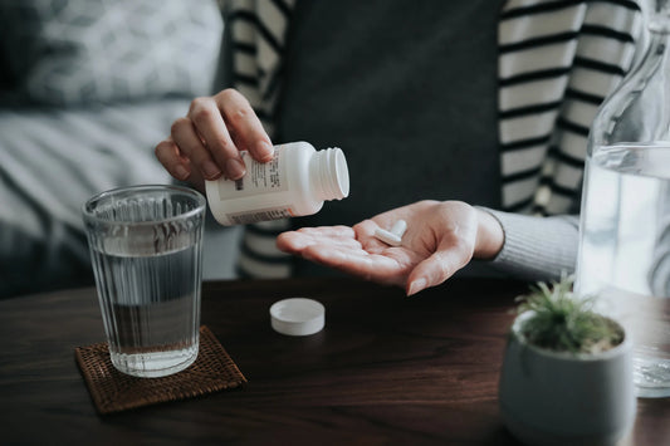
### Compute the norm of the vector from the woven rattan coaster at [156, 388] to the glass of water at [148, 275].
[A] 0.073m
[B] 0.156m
A

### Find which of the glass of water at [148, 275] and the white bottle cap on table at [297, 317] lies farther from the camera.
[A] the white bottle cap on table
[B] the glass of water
A

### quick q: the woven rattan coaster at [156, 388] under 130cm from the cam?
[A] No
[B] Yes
B

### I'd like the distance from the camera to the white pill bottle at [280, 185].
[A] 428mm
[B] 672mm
B

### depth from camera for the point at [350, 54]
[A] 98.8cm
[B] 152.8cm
A

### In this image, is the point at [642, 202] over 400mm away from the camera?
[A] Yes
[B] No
A

